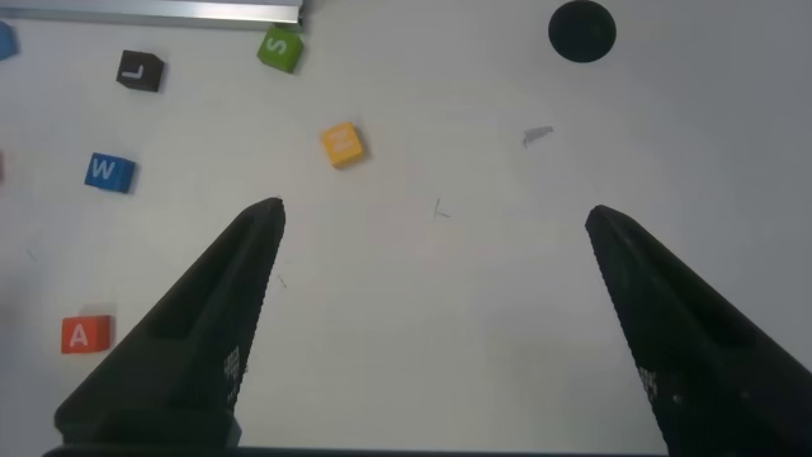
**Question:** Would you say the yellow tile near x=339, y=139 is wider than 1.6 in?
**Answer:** no

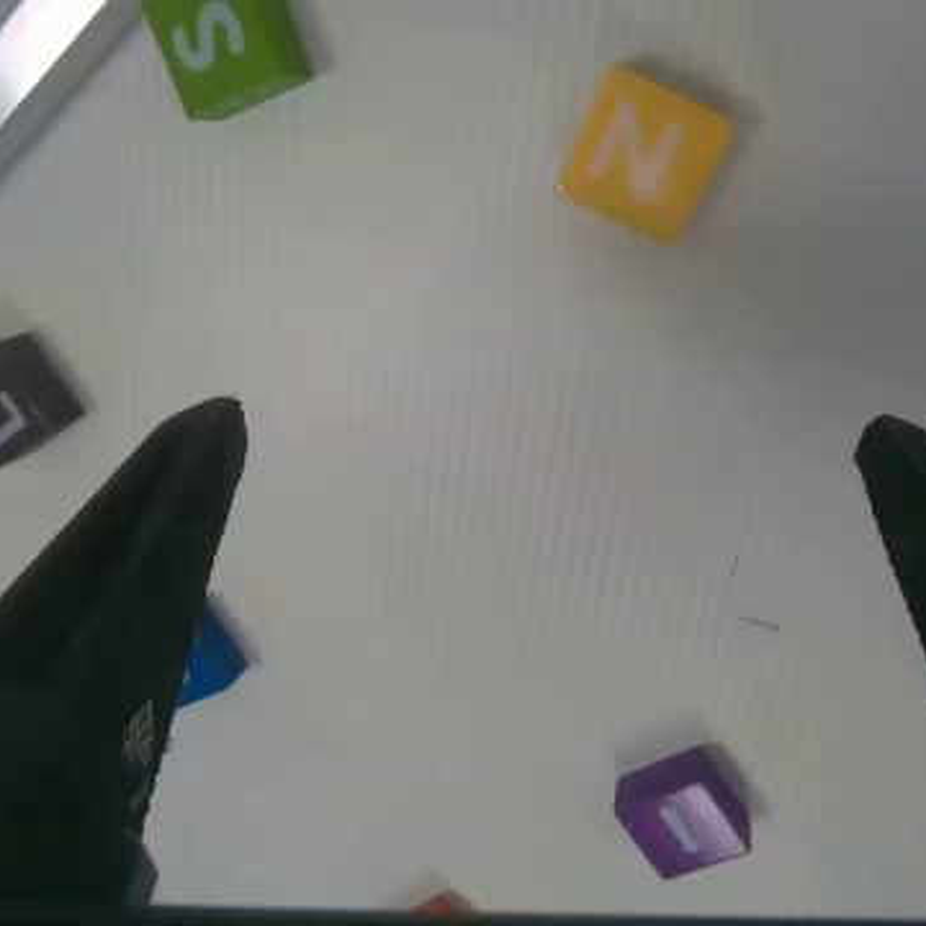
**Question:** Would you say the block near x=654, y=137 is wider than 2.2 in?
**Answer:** no

